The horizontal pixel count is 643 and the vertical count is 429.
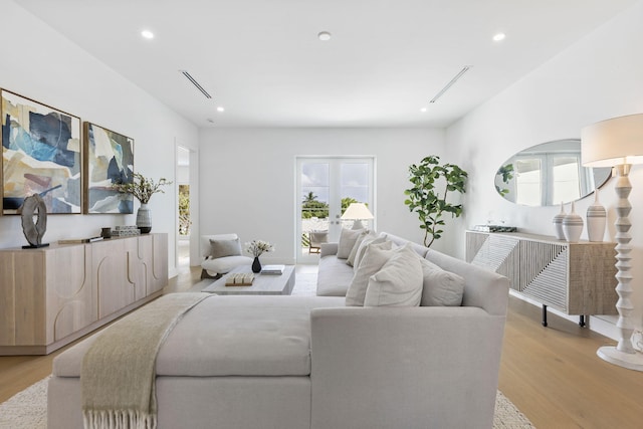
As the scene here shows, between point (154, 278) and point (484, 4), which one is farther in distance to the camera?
point (154, 278)

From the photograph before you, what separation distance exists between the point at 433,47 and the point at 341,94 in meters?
1.50

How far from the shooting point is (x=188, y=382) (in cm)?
132

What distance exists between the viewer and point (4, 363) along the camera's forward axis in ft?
7.07

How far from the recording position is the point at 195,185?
5.91 meters

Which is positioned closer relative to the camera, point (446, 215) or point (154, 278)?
point (154, 278)

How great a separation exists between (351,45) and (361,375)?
2.93m

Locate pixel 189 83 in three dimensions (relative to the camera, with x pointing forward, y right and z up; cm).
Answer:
(391, -173, 171)

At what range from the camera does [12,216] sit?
2379 mm

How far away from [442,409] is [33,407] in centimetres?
218

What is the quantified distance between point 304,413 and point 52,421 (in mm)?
1115

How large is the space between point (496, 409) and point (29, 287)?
3.21 meters

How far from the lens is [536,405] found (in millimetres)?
1710

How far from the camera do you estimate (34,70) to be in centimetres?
258

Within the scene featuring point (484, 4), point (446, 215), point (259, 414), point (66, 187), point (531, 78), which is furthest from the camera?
point (446, 215)

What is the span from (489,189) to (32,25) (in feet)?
18.2

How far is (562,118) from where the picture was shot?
3.16 meters

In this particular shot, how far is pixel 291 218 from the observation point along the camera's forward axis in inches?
236

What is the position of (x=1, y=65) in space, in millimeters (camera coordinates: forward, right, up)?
(2305, -2469, 1147)

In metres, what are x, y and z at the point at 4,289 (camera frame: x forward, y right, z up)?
(2.17, -2.30, -0.55)

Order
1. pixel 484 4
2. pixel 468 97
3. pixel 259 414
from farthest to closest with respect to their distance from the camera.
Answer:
1. pixel 468 97
2. pixel 484 4
3. pixel 259 414

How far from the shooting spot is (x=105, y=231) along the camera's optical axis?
308cm

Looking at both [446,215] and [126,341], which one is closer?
[126,341]
